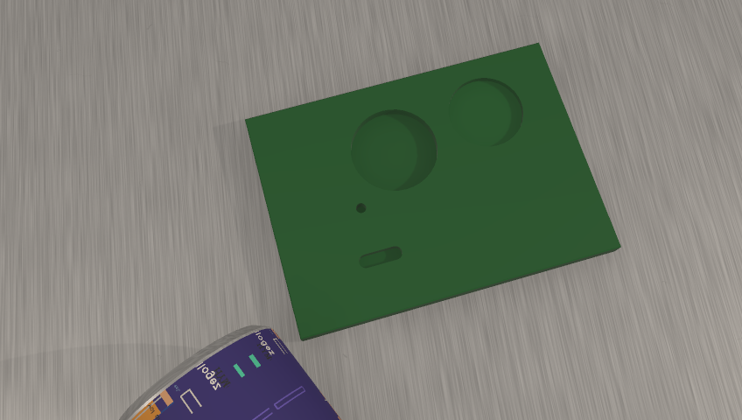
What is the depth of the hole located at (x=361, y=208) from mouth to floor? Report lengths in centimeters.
0.6
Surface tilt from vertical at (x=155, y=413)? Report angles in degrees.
74
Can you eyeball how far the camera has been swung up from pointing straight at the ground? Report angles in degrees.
17
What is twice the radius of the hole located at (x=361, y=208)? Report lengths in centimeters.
0.5
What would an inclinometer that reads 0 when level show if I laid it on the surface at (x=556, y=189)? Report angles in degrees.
0
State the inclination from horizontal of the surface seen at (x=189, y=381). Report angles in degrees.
9
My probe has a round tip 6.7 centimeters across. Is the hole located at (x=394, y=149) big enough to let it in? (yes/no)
No
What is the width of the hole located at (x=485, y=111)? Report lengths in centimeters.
3.7
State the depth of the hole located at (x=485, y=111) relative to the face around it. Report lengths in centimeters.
0.3
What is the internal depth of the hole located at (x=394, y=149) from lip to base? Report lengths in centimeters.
0.5
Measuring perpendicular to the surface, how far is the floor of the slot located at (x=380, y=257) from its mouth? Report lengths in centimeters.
0.4
